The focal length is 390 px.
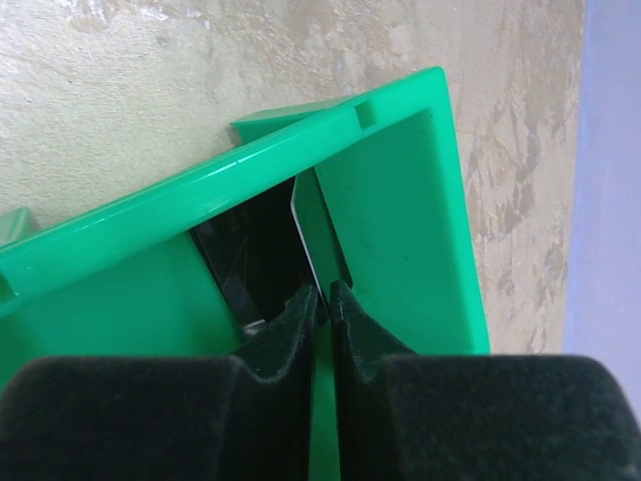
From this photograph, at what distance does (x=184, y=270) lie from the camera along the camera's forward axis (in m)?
0.160

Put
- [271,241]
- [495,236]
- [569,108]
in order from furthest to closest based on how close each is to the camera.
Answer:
[569,108] > [495,236] > [271,241]

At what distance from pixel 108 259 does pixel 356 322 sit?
58 mm

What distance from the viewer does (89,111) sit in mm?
133

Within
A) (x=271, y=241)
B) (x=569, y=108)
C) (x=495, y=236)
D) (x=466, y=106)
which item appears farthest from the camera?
(x=569, y=108)

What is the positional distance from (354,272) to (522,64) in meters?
0.210

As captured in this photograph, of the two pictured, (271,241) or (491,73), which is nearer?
(271,241)

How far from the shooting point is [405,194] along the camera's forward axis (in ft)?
0.460

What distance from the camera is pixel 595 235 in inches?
14.55

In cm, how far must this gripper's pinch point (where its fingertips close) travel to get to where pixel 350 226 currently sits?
3.9

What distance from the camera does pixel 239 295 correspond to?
0.173 metres

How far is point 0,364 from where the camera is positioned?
0.427 ft

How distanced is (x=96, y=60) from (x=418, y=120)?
4.31 inches

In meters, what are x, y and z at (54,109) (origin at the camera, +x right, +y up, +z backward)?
(-0.089, 0.045, -0.127)

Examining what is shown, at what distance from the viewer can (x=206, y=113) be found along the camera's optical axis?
0.156 metres

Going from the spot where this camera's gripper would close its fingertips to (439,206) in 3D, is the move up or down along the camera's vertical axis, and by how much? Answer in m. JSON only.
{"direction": "up", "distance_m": 0.029}

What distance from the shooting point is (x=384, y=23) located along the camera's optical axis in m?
0.201

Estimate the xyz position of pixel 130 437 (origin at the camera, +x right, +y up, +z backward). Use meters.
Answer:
(-0.015, -0.015, -0.030)

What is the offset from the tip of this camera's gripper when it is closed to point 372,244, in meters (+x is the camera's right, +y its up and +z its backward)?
(0.021, 0.017, -0.024)

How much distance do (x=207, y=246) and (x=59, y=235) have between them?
93mm

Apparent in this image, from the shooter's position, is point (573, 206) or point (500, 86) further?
point (573, 206)

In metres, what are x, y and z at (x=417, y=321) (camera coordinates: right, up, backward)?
(0.040, -0.033, -0.175)

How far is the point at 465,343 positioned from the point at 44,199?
16.2cm

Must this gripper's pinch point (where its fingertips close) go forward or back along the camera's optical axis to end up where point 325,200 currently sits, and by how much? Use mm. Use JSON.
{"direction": "forward", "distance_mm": 27}

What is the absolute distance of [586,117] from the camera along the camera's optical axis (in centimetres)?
34.9

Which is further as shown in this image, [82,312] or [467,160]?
[467,160]

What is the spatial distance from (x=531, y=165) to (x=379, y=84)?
0.173 metres
